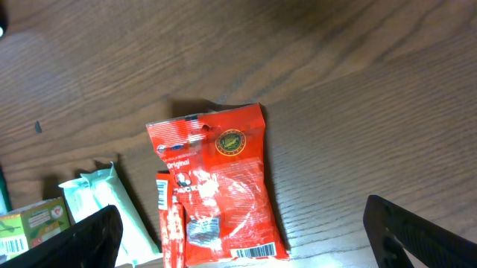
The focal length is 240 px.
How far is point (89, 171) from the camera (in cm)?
30.4
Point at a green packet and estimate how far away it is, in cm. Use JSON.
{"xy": [95, 190], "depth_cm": 27.3}
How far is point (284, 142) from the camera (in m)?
0.24
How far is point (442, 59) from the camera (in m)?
0.21
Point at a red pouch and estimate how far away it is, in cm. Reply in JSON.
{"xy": [171, 208], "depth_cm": 27.0}
